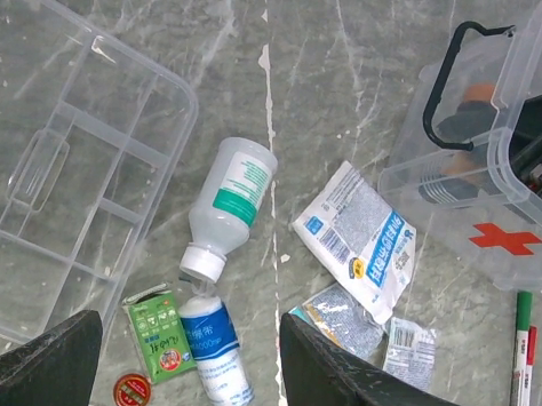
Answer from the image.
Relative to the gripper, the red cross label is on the right.
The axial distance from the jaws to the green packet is 0.081m.
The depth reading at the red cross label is 0.368m.
